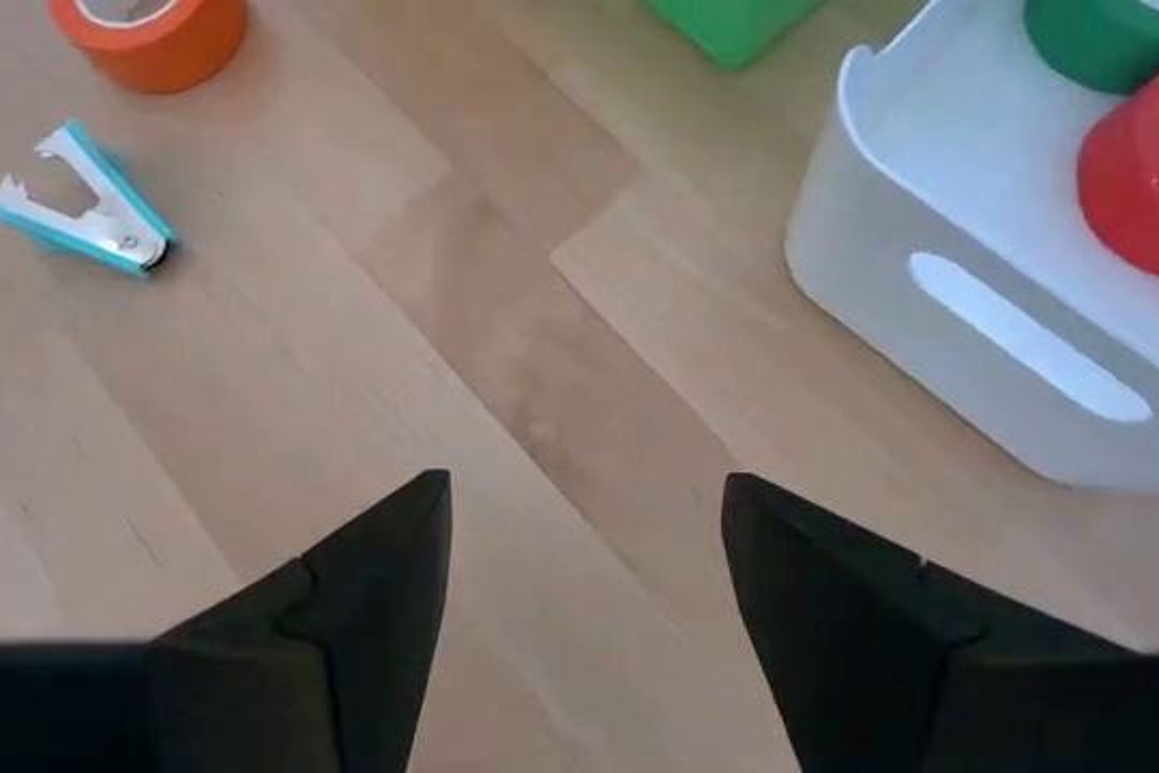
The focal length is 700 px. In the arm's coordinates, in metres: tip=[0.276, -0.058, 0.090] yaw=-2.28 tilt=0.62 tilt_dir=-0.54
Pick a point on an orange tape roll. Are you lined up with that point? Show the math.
Orange tape roll: pixel (147, 33)
Spot straight below the gripper: (603, 530)
Gap right in the picture: about -0.155 m
Gap up in the picture: about 0.168 m
Picture right, in the arm's axes = (cos(yaw), sin(yaw)) = (cos(-2.28), sin(-2.28)) = (-0.651, -0.759)
Picture up, in the arm's axes = (-sin(yaw), cos(yaw)) = (0.759, -0.651)
Move = gap right * picture right + gap up * picture up = -0.155 * (-0.651, -0.759) + 0.168 * (0.759, -0.651) = (0.228, 0.008) m
New position = tip + move = (0.276, -0.058) + (0.228, 0.008) = (0.504, -0.050) m
Length of the move = sqrt(0.228^2 + 0.008^2) = 0.228 m
Lined up (within 0.02 m)? 0.228 >= 0.02, so no
